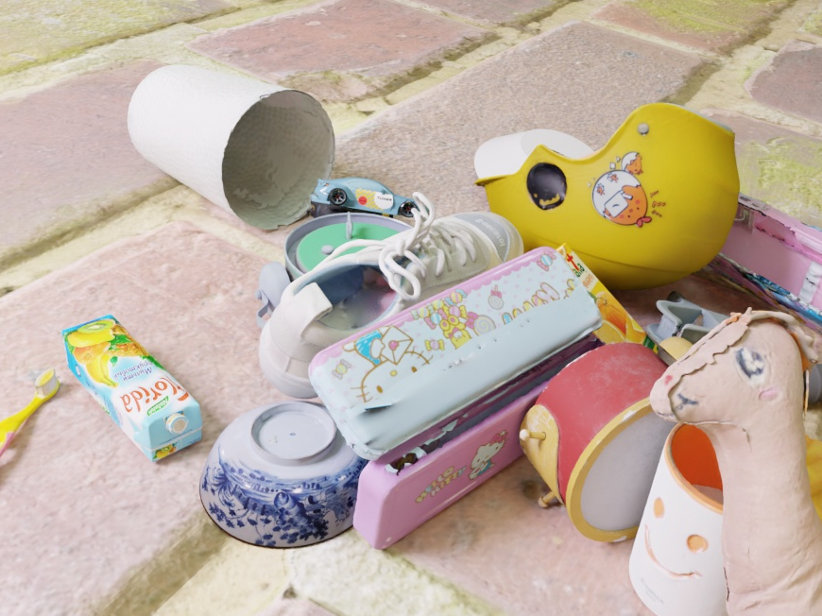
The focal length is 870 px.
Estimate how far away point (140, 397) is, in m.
0.572
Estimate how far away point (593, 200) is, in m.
0.715
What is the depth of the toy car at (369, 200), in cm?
77.0
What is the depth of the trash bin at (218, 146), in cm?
83.3
